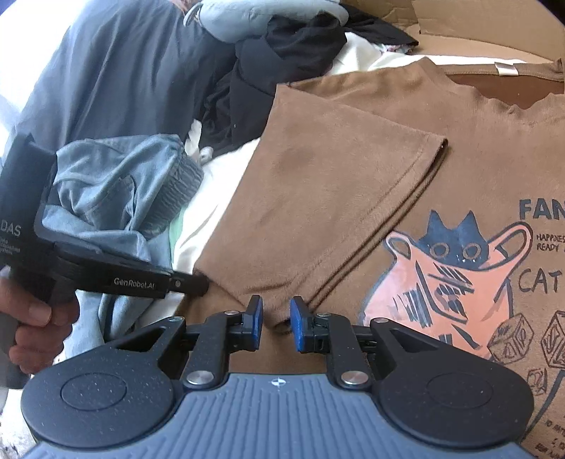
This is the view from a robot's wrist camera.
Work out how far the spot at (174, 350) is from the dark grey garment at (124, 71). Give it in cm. around 53.1 cm
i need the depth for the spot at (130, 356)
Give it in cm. around 6.0 cm
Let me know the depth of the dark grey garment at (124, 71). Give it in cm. around 36.2 cm
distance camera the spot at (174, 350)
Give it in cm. around 7.2 cm
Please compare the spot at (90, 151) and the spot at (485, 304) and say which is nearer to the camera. the spot at (485, 304)
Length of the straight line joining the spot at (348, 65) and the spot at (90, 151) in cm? around 40.5 cm
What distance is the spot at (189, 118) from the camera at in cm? around 40.6 cm
